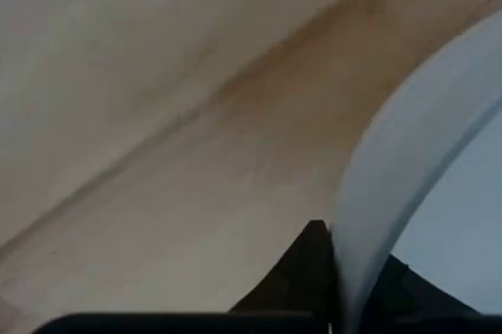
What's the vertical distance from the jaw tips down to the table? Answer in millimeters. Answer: 43
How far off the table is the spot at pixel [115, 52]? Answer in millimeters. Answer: 0
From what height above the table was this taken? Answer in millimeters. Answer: 130
